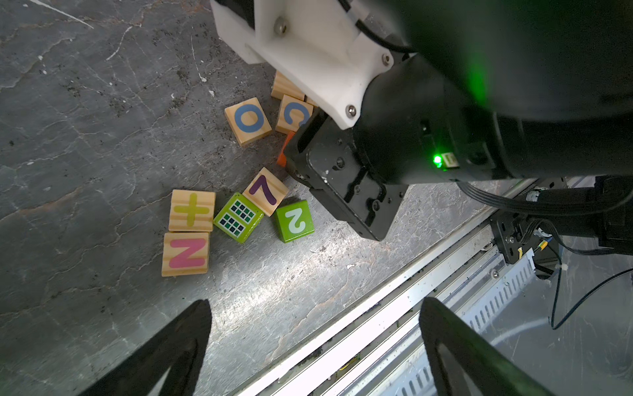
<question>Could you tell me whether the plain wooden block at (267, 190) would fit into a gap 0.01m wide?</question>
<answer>Nope</answer>
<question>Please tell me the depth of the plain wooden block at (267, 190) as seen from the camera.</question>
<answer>I'd say 7.5in.</answer>
